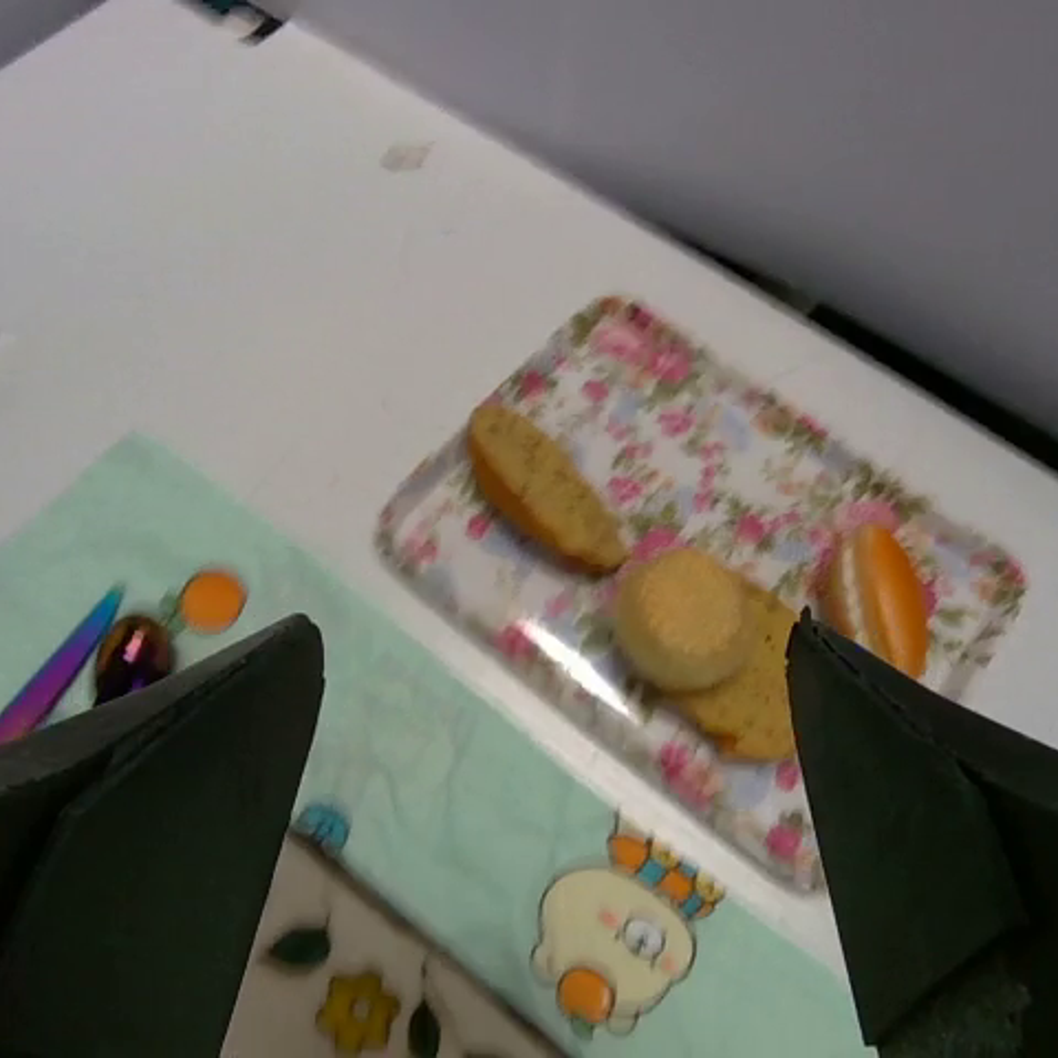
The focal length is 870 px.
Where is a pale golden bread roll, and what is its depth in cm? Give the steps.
Pixel: (682, 622)
Edge pixels: (669, 552), (692, 689)
Apparent size = sqrt((692 - 669)**2 + (689 - 552)**2) = 139 px
Actual size ~ 6.3 cm
Distance = focal length * actual size / apparent size = 870 * 6.3 / 139 = 39.4 cm
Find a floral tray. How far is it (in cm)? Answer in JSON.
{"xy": [702, 457], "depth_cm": 48.8}
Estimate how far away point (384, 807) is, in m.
0.41
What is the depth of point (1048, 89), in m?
0.37
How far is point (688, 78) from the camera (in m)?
0.48
